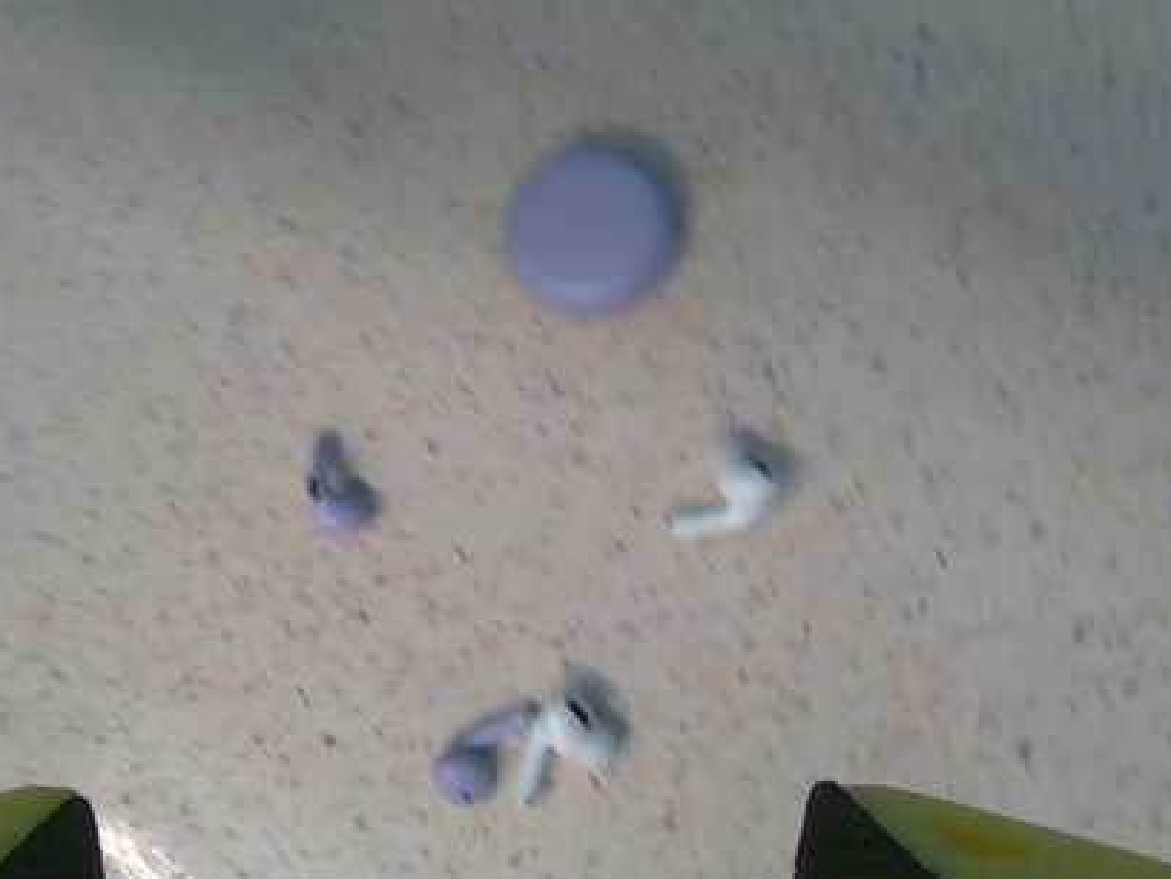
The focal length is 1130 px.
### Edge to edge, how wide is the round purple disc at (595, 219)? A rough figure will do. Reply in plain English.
Somewhere near 5 centimetres.

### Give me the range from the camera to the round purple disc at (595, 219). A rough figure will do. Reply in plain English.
Roughly 31 centimetres.

